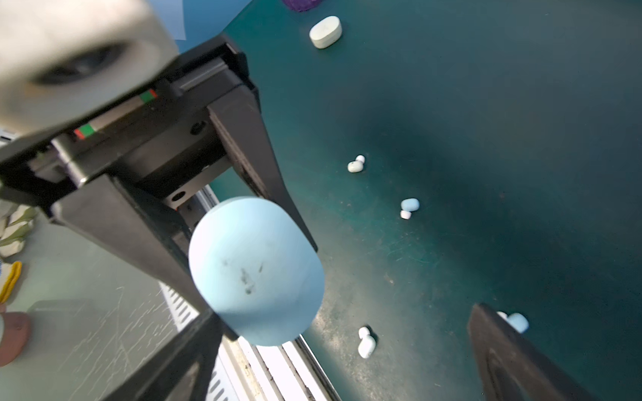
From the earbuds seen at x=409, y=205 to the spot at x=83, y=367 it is 55.2 cm.
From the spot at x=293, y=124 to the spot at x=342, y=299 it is 27.0 cm.
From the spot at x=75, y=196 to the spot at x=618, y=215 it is 42.2 cm.
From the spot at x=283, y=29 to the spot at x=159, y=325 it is 54.6 cm.
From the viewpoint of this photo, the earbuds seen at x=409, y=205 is 32.0 cm away.
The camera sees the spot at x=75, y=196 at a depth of 9.4 cm.
